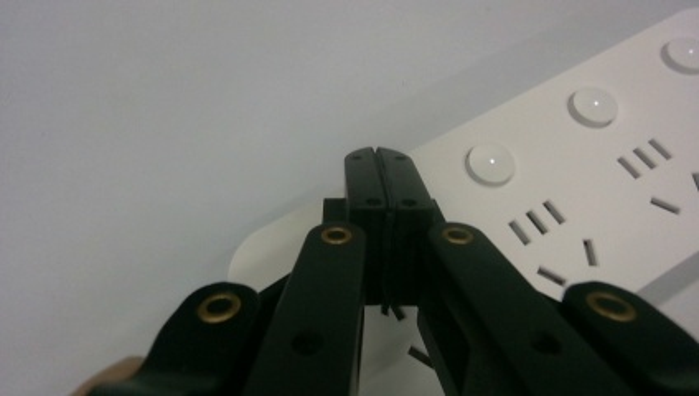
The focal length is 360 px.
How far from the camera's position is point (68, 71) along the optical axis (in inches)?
7.16

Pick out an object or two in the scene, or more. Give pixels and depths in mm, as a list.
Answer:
- power strip [609,165]: 109 mm

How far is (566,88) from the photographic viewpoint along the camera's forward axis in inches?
4.83

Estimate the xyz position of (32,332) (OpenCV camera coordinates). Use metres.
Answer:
(-0.113, 0.049, 0.127)

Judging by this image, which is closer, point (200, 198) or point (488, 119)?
point (488, 119)

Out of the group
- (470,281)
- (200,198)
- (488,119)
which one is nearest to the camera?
(470,281)

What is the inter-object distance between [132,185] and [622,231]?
17.8 centimetres

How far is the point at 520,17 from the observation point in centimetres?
18.4

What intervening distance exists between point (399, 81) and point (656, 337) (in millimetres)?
140

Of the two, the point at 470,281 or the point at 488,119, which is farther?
the point at 488,119

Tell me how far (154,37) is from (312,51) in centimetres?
8.7

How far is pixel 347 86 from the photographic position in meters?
0.169

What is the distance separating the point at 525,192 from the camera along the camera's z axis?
4.21 inches

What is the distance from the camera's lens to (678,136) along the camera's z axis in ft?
0.367

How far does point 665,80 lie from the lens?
121mm

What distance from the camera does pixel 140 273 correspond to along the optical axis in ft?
0.442

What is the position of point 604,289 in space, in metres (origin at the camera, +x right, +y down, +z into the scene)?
(0.045, 0.016, 0.062)

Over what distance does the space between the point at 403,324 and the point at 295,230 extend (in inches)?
1.57
